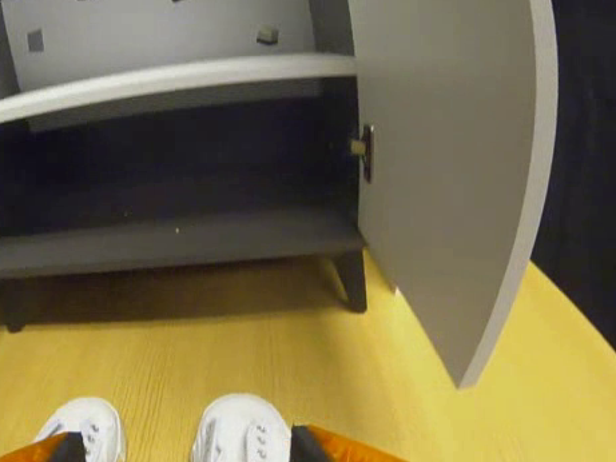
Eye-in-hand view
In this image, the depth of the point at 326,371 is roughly 45 cm.
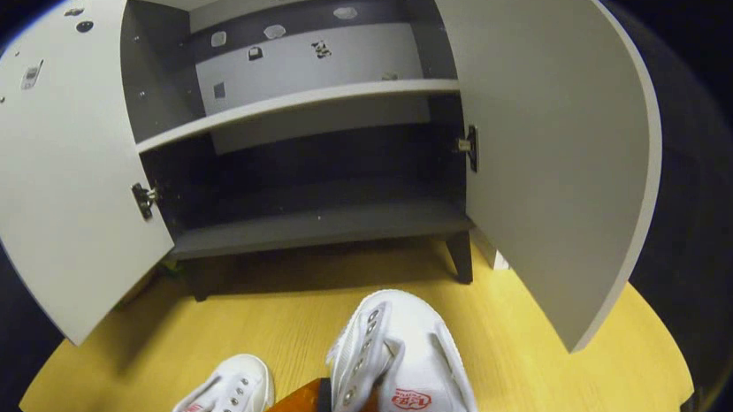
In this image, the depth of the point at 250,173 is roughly 65 cm.
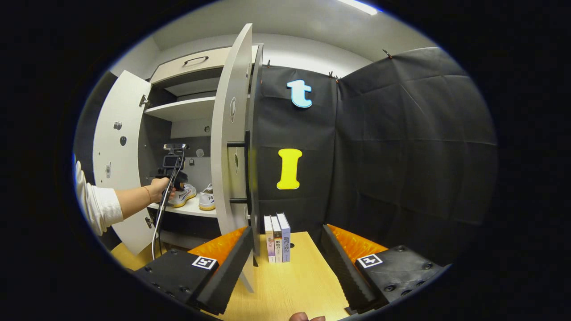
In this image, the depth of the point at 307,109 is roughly 101 cm.
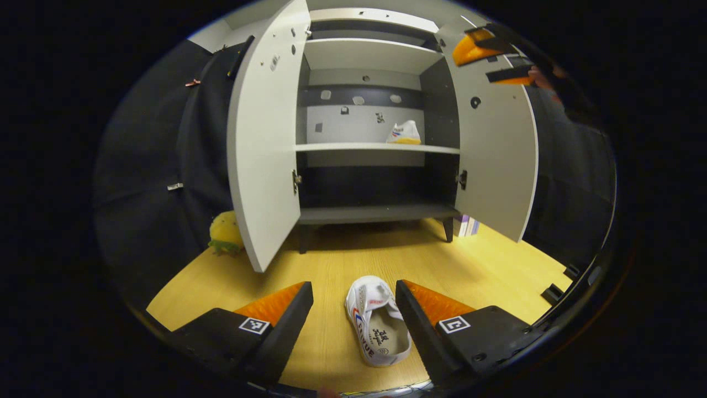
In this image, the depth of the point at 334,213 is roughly 46 cm.
